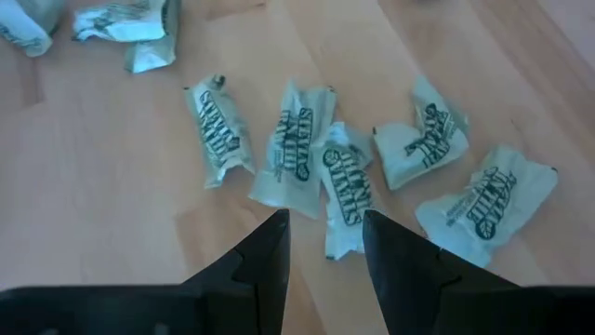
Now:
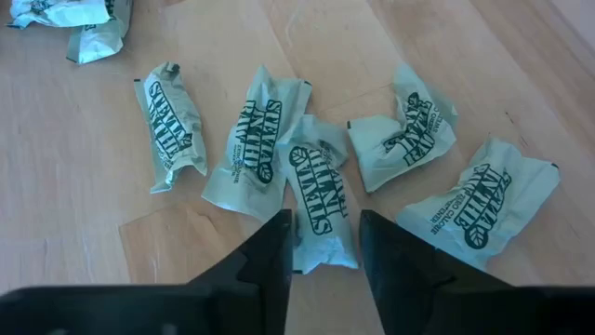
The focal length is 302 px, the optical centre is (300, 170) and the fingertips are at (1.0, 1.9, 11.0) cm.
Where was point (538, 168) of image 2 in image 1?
[540, 172]
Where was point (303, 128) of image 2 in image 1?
[334, 134]
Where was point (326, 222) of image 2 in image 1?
[356, 215]
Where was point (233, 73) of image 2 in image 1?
[269, 82]
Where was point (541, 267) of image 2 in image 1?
[542, 257]
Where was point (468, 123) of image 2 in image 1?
[479, 129]
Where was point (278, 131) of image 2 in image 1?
[311, 135]
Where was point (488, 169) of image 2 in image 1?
[496, 172]
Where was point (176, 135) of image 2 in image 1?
[224, 138]
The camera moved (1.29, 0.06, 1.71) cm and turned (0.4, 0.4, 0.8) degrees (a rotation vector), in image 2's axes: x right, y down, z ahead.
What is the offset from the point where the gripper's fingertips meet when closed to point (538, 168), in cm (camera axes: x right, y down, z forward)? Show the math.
Match in image 1: (540, 172)
Lens distortion: small
With the camera's turn undone = (540, 172) rotated by (-0.4, -0.4, -0.8) degrees = (537, 171)
Disparity in y = 171 − 168 = 3 px, too small to triangulate
Depth by eye ≈ 10.6 cm
Right of the camera = (x − centre x) × depth / focal length = (538 − 300) × 10.6 / 302 = 8.4 cm
Down from the camera = (y − centre y) × depth / focal length = (168 − 170) × 10.6 / 302 = -0.1 cm
From the fingertips = (right, down, depth) − fingertips = (8.4, -0.1, 10.6) − (1.0, 1.9, 11.0) = (7.4, -2.0, -0.4) cm
Would the fingertips close on that exact spot? no
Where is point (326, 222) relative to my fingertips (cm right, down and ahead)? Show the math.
Match in image 1: (356, 215)
Lens distortion: small
With the camera's turn undone = (356, 215) rotated by (-0.4, -0.4, -0.8) degrees = (355, 216)
Disparity in x = 355 − 326 = 29 px
Pixels from centre = 355 − 300 = 55 px
Depth = (focal length × move right − pixels from centre × move ahead) / disparity = (302 × 1.29 − 55 × 1.71) / 29 = (389.58 − 94.05) / 29 = 295.53 / 29 = 10.2 cm
Right of the camera = (x − centre x) × depth / focal length = (326 − 300) × 10.2 / 302 = 0.9 cm
Down from the camera = (y − centre y) × depth / focal length = (222 − 170) × 10.2 / 302 = 1.8 cm
From the fingertips = (right, down, depth) − fingertips = (0.9, 1.8, 10.2) − (1.0, 1.9, 11.0) = (-0.1, -0.1, -0.8) cm
Would the fingertips close on that exact spot? yes
